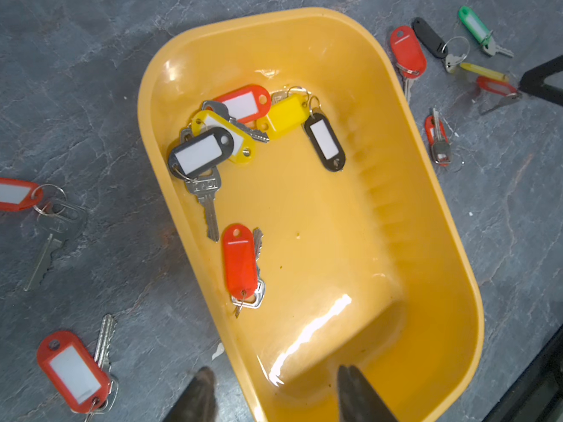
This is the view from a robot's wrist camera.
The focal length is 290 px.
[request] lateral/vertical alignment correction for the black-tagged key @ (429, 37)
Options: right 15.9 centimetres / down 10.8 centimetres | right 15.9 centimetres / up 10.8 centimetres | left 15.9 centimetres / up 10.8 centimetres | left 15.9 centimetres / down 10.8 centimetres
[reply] right 15.9 centimetres / up 10.8 centimetres
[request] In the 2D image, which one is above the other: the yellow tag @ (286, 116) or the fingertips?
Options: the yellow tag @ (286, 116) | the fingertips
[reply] the yellow tag @ (286, 116)
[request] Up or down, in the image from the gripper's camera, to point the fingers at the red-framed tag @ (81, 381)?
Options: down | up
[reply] down
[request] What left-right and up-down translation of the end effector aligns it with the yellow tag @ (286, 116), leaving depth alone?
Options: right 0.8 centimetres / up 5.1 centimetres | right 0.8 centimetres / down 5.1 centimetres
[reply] right 0.8 centimetres / up 5.1 centimetres
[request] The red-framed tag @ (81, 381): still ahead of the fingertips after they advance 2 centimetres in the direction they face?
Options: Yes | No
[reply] Yes
